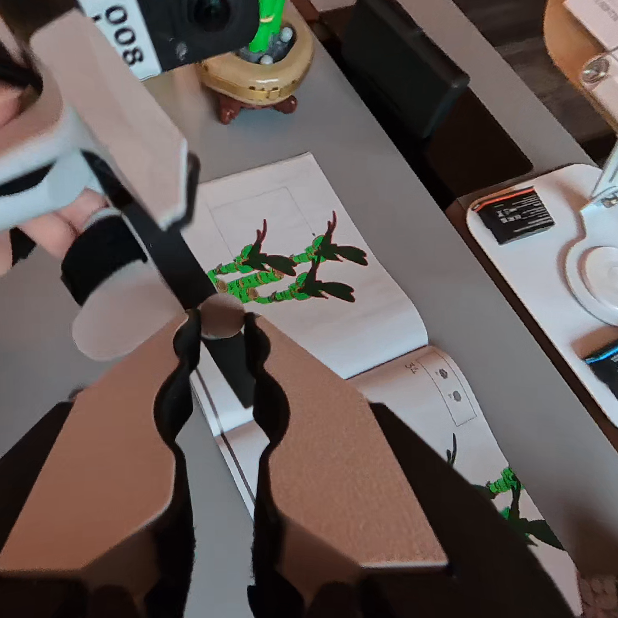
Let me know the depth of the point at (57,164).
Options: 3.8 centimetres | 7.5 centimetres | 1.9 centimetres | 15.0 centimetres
15.0 centimetres
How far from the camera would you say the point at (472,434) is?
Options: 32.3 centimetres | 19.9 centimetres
32.3 centimetres
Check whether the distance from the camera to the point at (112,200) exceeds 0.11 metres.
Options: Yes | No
Yes
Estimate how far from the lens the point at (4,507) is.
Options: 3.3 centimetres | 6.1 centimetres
6.1 centimetres
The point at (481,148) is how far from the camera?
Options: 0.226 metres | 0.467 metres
0.467 metres
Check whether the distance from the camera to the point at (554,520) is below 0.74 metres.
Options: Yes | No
Yes
